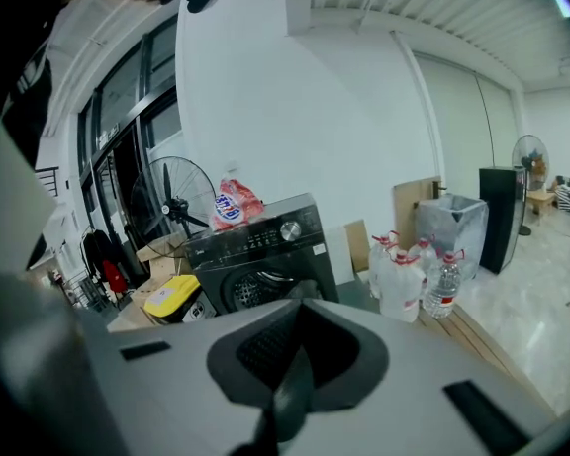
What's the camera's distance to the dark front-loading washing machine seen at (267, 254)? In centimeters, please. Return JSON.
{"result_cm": 53.9}
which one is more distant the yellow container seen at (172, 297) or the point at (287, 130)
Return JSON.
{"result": "point at (287, 130)"}
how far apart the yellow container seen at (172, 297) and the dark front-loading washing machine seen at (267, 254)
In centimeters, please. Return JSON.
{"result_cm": 75.7}
